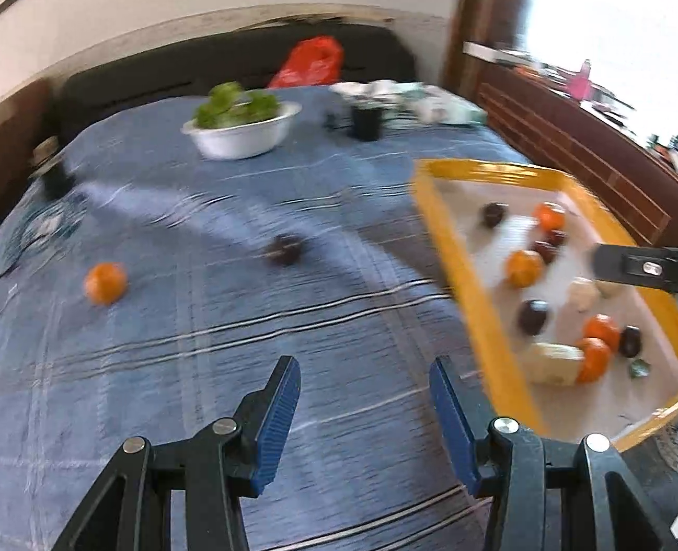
From where this photo was taken, how far away is the surface at (209, 344)?
Answer:
The range from the camera to the surface at (209, 344) is 0.216 m.
How big is the depth gap between the surface at (441, 13) and the surface at (252, 529)?
Answer:
Subtracting the depth of the surface at (252, 529) from that of the surface at (441, 13) gives 1.182 m.
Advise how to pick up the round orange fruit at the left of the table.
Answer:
Close the fingers gently around its middle so it doesn't get squashed or roll away.
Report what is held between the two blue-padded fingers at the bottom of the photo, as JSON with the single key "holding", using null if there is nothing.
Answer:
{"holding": null}
What's the extra depth of the surface at (371, 65) beyond the dark plum located at (286, 248)?
Answer:
The range offset of the surface at (371, 65) beyond the dark plum located at (286, 248) is 1.034 m.
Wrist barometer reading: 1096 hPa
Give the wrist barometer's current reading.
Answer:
1096 hPa
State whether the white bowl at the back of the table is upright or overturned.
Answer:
Upright
Which one is closer to the lens, the surface at (306, 325) or the surface at (265, 377), in this image?
Answer:
The nearer to the camera, of the surface at (306, 325) and the surface at (265, 377), is the surface at (265, 377).
